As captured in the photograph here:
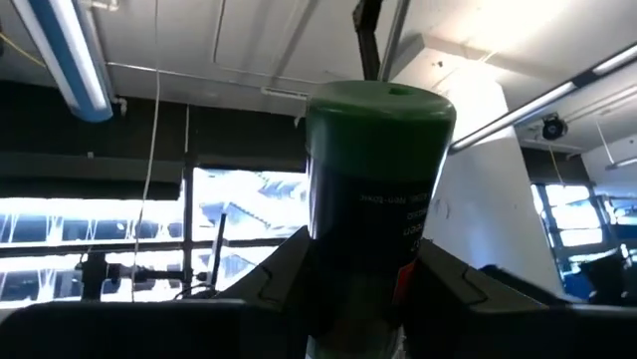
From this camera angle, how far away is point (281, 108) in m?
3.49

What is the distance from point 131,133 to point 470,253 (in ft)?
11.07

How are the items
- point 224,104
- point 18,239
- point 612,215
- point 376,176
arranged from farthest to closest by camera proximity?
1. point 612,215
2. point 224,104
3. point 18,239
4. point 376,176

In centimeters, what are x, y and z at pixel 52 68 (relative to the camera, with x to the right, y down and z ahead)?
(-122.5, -52.0, 144.9)

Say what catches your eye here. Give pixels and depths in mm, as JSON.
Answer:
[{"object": "green bottle", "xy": [378, 189], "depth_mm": 64}, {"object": "green-capped bottle", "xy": [376, 219], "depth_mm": 67}]

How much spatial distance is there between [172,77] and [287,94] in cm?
106.4

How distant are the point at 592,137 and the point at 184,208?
200.79 inches

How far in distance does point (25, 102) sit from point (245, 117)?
6.037 ft

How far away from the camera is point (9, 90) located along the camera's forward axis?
8.707 ft

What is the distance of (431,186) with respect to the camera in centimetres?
6.8

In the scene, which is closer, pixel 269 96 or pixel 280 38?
pixel 280 38

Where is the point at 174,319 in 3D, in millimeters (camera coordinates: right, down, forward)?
(-16, 15, 35)

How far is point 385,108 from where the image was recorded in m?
0.06

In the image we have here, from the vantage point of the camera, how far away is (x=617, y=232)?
13.279 ft

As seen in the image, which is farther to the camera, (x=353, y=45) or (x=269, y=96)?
(x=269, y=96)

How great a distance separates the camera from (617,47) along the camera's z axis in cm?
290.6

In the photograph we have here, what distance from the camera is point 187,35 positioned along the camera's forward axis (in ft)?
8.19

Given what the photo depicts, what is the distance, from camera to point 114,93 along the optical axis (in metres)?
2.96
